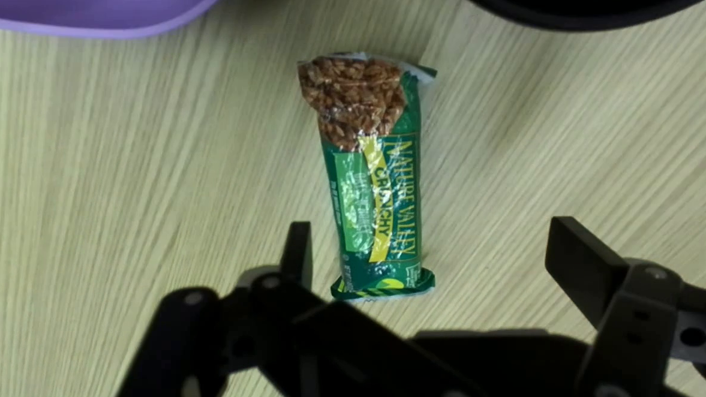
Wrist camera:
Prompt: Does the green Nature Valley bar at (x=373, y=198) fall at a range of less than 9 cm from the camera?
a. Yes b. No
Response: b

Prompt: From the camera, how far is the surface at (x=532, y=150)?
a. 36.5 cm b. 20.8 cm
Response: b

Prompt: How long would a straight line from the green Nature Valley bar at (x=373, y=198) to the surface at (x=108, y=171) be?
a. 14.0 cm b. 129.4 cm c. 29.4 cm d. 61.7 cm
Response: a

Prompt: Where along the depth axis is the surface at (x=424, y=186), counting from the camera?
a. 13.1 cm b. 22.1 cm c. 37.3 cm d. 63.1 cm
Response: b

Prompt: Could you estimate how far the surface at (x=384, y=171) is from the camera?
a. 42.4 cm b. 19.8 cm c. 90.8 cm
Response: b

Prompt: depth of the surface at (x=445, y=151)
a. 10.0 cm b. 21.2 cm
Response: b

